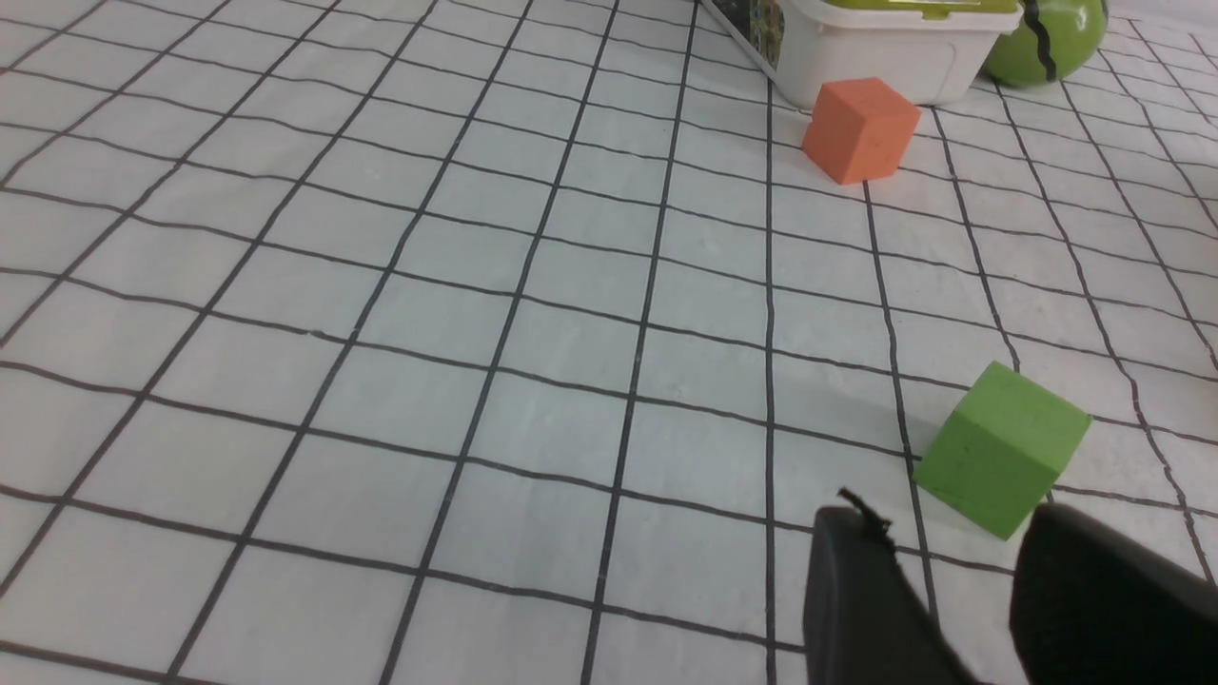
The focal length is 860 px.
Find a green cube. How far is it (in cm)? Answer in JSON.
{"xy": [1005, 446], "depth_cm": 26.2}
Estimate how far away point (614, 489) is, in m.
0.27
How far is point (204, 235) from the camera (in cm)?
32.3
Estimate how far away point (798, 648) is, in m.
0.24
